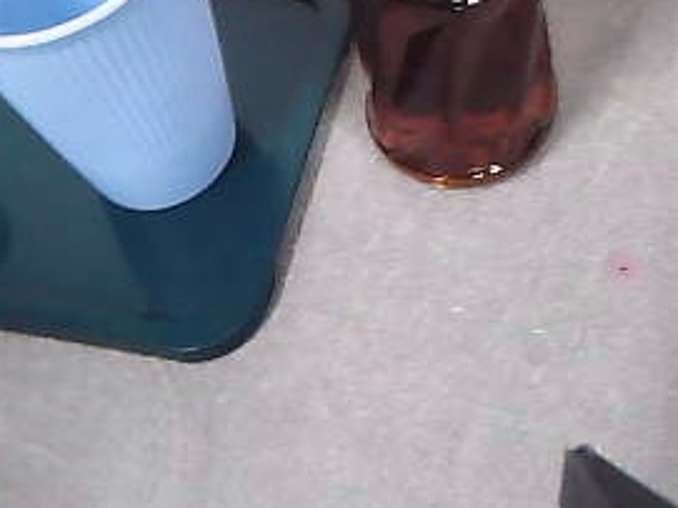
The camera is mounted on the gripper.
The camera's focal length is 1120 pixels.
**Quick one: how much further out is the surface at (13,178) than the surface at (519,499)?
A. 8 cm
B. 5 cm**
A

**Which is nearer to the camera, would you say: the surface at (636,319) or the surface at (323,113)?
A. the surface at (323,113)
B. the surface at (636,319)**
B

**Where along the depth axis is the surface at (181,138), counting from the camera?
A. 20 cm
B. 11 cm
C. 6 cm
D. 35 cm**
D

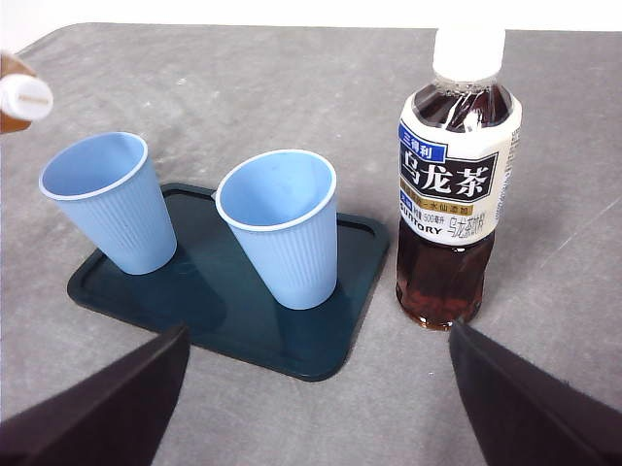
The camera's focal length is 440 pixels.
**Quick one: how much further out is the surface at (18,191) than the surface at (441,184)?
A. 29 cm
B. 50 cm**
A

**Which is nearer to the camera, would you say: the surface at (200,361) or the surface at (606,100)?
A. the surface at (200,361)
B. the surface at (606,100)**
A

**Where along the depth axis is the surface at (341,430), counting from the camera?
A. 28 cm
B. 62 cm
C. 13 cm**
A

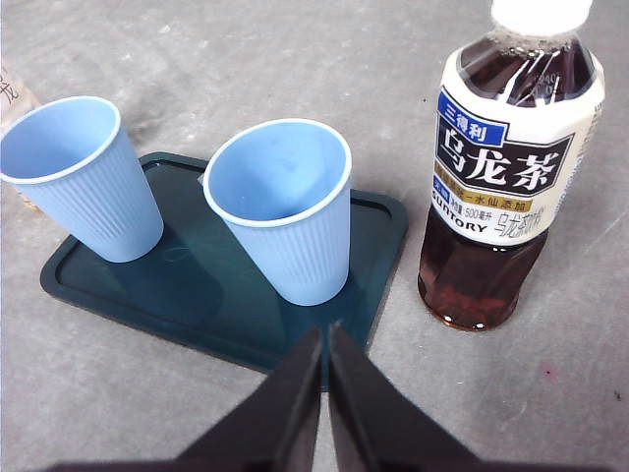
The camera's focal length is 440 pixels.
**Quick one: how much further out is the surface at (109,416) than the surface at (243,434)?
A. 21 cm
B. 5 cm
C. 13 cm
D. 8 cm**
A

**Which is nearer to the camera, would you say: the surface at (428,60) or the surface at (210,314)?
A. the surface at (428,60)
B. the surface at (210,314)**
B

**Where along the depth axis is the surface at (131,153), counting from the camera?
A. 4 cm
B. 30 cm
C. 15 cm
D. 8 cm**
B

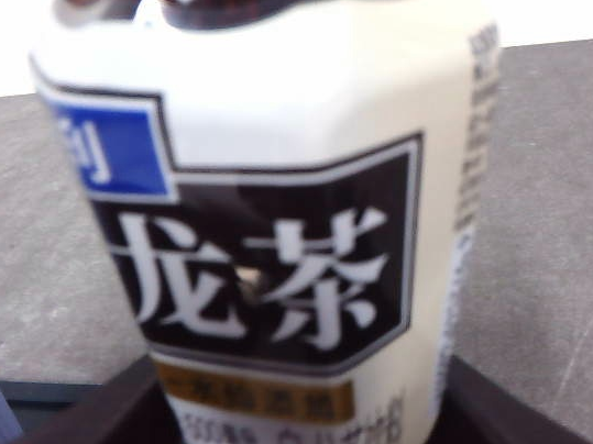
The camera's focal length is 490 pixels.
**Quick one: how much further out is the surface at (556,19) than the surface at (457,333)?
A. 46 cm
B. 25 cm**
B

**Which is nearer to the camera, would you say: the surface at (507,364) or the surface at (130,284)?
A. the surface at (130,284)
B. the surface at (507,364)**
A

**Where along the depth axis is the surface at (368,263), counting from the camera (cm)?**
6 cm.

